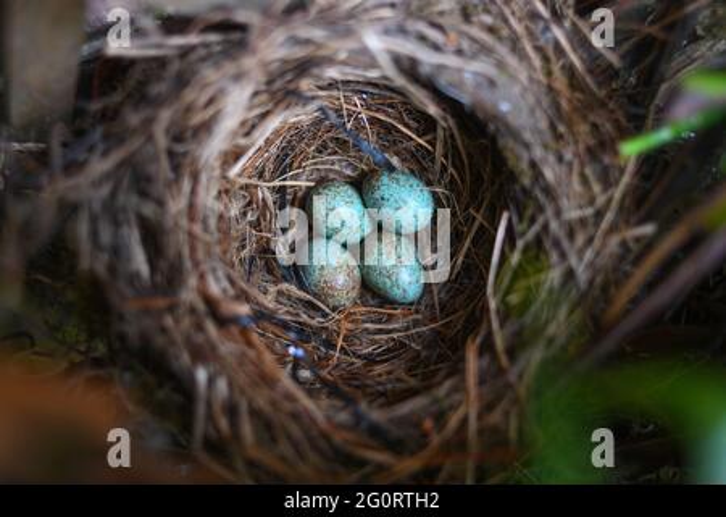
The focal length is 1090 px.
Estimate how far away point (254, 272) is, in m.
0.384
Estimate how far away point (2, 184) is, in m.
0.336
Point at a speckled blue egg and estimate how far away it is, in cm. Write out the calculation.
Pixel: (392, 267)
Endpoints: (375, 235), (412, 302)
Apparent size = √((412 - 375)² + (302 - 235)²) = 77 px
Physical size ≈ 2.7 cm
Depth = focal length · physical size / apparent size = 1090 · 2.7 / 77 = 38.2 cm
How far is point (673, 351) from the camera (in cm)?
33.6
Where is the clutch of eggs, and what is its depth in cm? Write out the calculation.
Pixel: (379, 247)
Endpoints: (326, 304), (408, 173)
Apparent size = √((408 - 326)² + (304 - 173)²) = 155 px
Physical size ≈ 5.4 cm
Depth = focal length · physical size / apparent size = 1090 · 5.4 / 155 = 38.0 cm
